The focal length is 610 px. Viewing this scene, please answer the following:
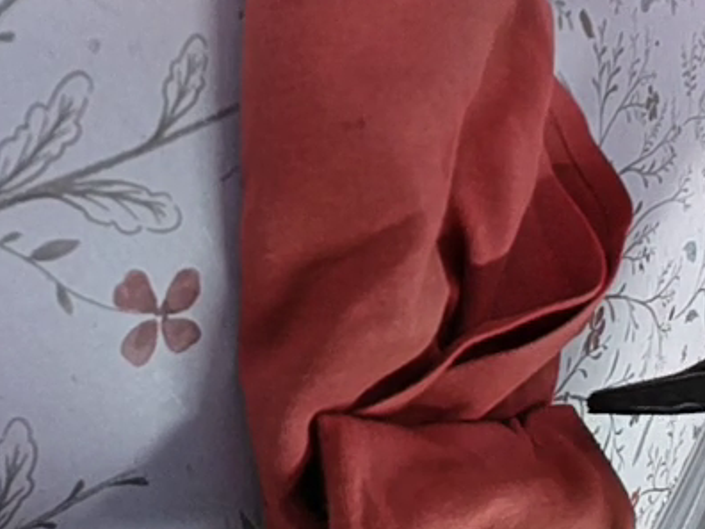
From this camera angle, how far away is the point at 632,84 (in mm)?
183

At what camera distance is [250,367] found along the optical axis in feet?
0.28

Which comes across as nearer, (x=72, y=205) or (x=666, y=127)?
(x=72, y=205)

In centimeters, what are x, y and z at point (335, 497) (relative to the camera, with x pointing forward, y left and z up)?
(7.9, 0.2, -3.2)

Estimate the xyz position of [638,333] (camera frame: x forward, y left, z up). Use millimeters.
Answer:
(213, -109, -26)

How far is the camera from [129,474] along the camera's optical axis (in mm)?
78

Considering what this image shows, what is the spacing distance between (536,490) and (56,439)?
0.08 m

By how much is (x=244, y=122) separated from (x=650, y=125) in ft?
0.57

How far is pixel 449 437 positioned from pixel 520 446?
19 mm

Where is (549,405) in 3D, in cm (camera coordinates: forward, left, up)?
(12.9, -4.4, -3.2)

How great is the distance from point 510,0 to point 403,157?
0.04 m

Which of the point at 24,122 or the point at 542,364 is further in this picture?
the point at 542,364

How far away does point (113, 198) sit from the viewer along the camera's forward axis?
0.07 metres

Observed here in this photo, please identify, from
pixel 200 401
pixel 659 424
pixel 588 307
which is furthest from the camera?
pixel 659 424

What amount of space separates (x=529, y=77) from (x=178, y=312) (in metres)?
0.08

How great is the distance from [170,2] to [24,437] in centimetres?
5.9

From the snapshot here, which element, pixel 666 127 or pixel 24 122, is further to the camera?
pixel 666 127

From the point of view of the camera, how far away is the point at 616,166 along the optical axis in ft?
0.59

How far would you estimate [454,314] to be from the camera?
109mm

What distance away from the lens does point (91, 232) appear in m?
0.07

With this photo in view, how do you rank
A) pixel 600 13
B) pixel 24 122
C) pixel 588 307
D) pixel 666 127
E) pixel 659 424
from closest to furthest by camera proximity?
pixel 24 122 → pixel 588 307 → pixel 600 13 → pixel 666 127 → pixel 659 424

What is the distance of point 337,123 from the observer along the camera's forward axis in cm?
7.9

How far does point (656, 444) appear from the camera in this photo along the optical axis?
264 millimetres
